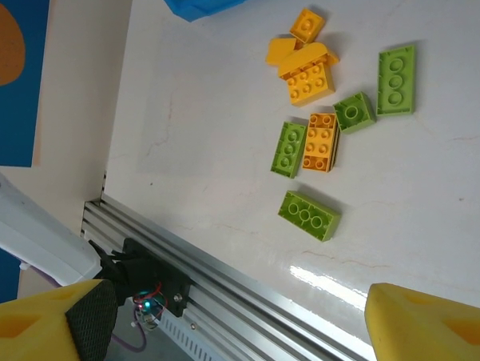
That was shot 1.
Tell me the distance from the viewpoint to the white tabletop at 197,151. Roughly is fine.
503 mm

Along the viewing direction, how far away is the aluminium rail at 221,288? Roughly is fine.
468 mm

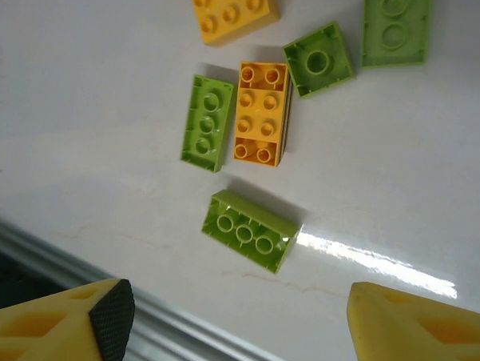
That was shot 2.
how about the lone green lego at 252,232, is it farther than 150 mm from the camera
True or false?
true

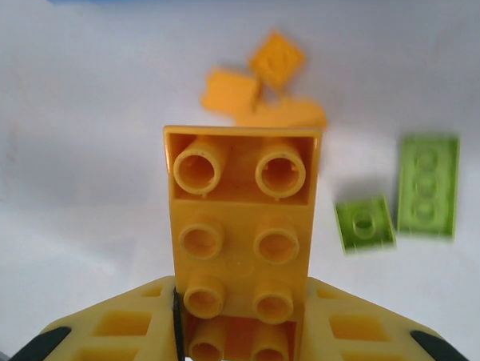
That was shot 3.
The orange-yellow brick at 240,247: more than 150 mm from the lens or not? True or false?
false

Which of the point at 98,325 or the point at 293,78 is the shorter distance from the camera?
the point at 98,325

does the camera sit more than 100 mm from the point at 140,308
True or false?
false

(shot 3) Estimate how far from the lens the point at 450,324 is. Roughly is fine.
201 mm

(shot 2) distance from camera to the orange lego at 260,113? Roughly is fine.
198 mm

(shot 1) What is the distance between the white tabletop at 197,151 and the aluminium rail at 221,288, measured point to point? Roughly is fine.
214 mm

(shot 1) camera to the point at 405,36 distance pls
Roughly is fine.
309 mm

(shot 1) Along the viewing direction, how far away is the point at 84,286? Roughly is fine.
83 mm

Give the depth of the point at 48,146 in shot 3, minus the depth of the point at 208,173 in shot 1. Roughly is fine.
-184 mm

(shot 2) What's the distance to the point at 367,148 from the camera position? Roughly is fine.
195 mm

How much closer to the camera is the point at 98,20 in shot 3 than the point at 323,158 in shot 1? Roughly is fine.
58 mm

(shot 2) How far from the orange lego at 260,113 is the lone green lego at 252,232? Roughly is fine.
81 mm

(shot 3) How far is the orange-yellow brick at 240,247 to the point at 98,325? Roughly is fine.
34 mm

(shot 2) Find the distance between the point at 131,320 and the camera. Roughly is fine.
94 mm

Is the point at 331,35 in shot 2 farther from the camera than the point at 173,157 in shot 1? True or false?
false

